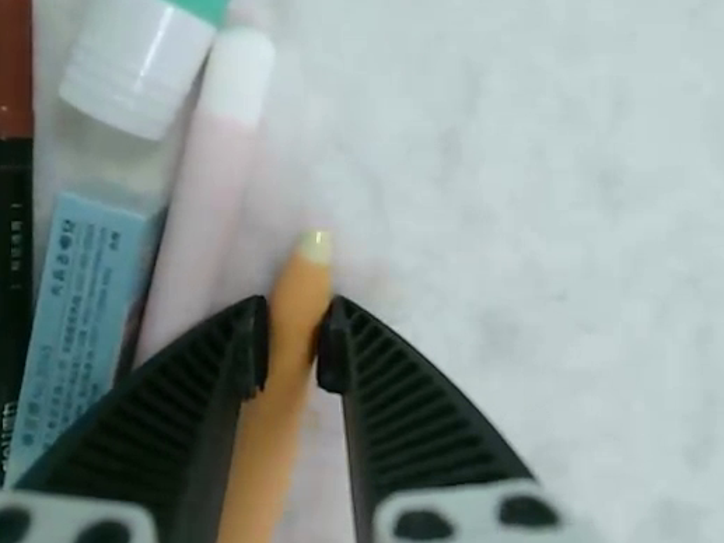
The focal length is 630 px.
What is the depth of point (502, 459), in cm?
9.1
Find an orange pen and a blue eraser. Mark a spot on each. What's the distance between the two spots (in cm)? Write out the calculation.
Orange pen: at (286, 358), depth ≈ 13.2 cm
Blue eraser: at (76, 302), depth ≈ 12.9 cm
Difference across the image ≈ 4.4 cm
Depth difference = 13.2 - 12.9 = 0.3 cm
Distance = √(difference across the image² + depth difference²) = √(4.4² + 0.3²) = 4.4 cm
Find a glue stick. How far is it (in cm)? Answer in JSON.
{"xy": [165, 0], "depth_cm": 11.6}
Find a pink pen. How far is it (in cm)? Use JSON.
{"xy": [209, 206], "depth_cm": 13.3}
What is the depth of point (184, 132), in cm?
13.8
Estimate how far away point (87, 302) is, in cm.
12.9
